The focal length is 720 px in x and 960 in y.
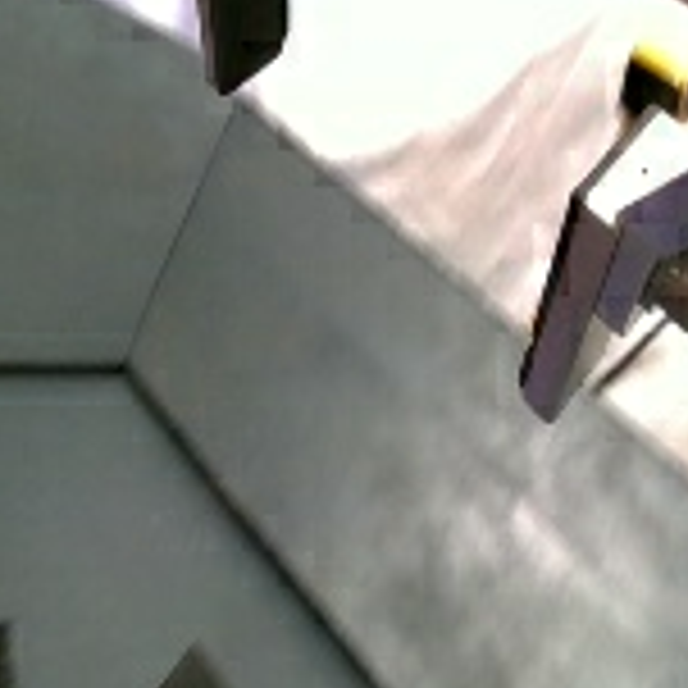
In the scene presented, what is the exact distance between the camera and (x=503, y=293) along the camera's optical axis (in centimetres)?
59.3

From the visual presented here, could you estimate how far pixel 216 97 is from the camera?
0.598 m

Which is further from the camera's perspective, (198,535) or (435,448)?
(435,448)

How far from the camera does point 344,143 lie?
2.097 feet

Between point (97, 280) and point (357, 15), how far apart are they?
1.025ft

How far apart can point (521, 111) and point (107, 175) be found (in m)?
0.320

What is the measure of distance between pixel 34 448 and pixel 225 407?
0.124m

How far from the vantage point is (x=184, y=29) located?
2.538 ft

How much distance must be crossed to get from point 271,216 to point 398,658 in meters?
0.273

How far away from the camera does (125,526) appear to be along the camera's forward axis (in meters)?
0.384

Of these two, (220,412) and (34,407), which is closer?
(34,407)

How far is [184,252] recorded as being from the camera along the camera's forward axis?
53.8 cm

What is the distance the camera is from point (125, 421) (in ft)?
1.505

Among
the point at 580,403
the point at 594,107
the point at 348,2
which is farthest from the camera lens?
the point at 348,2

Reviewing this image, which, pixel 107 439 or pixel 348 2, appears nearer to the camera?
pixel 107 439

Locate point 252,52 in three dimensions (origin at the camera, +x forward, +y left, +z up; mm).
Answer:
(210, 27, 65)

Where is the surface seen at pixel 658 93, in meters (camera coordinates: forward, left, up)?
(0.471, -0.208, 0.125)

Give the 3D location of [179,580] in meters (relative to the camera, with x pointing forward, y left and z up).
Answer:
(0.375, 0.086, -0.094)

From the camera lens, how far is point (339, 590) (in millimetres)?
409

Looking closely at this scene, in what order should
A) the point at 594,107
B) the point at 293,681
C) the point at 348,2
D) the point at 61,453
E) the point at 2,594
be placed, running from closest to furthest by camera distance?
the point at 2,594 → the point at 293,681 → the point at 61,453 → the point at 594,107 → the point at 348,2

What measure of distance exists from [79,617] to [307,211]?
299 millimetres

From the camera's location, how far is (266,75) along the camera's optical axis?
688 mm

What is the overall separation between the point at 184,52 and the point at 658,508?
0.429 metres
